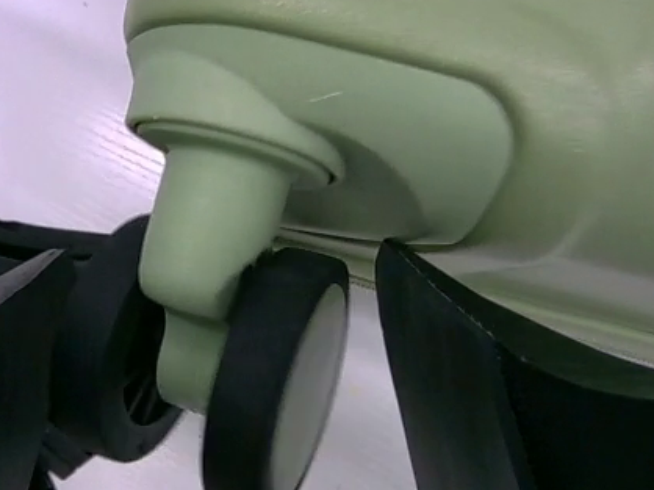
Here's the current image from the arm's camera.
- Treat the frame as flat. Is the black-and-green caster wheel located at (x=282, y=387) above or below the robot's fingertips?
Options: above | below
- below
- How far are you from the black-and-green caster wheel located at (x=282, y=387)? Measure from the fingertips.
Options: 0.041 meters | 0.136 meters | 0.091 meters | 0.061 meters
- 0.041 meters
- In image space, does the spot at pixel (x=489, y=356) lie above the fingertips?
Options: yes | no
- no
